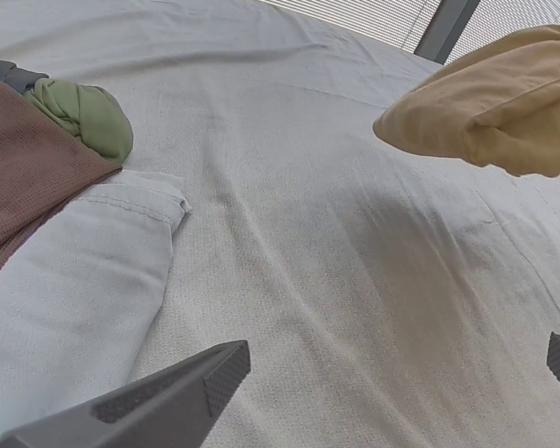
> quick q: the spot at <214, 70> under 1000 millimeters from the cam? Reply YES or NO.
YES
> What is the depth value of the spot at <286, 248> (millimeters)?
Roughly 302 millimeters from the viewpoint.
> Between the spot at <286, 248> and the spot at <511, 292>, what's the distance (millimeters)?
I get 280 millimeters.
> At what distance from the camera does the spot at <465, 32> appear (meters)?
Approximately 1.104 meters.
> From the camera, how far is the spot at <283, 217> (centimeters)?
That's 32.6 centimeters.
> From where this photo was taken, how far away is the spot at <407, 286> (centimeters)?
I'd estimate 30.3 centimeters.
